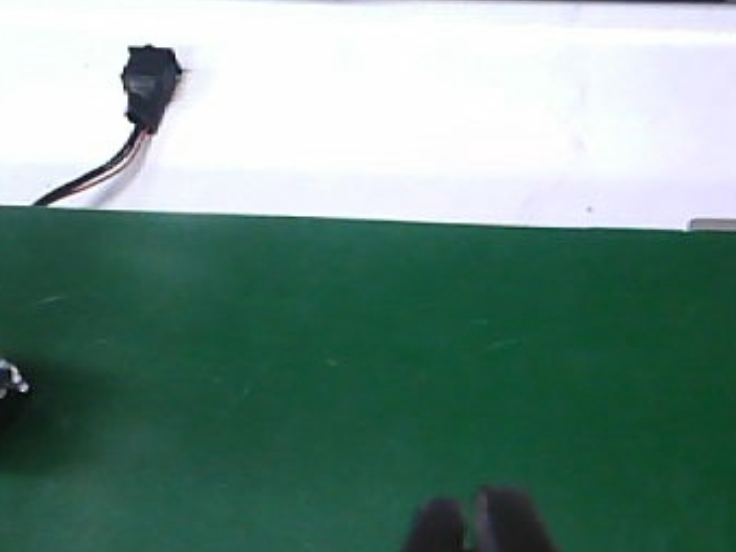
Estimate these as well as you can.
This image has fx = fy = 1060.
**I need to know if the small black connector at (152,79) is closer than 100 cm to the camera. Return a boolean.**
True

